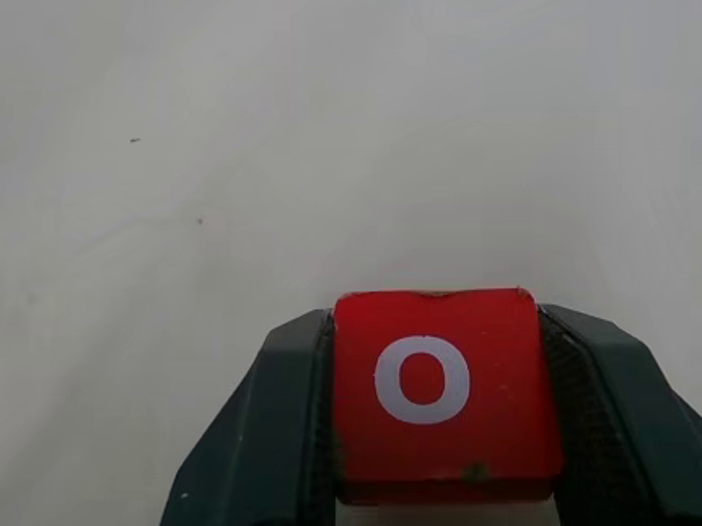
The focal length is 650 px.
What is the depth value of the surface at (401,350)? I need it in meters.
0.088 meters
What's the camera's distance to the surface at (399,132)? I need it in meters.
0.160 meters
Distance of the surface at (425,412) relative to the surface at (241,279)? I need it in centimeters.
5.9 centimeters
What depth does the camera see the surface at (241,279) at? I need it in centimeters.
13.1 centimeters
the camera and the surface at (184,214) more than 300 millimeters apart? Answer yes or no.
No
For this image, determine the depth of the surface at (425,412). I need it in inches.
3.3 inches
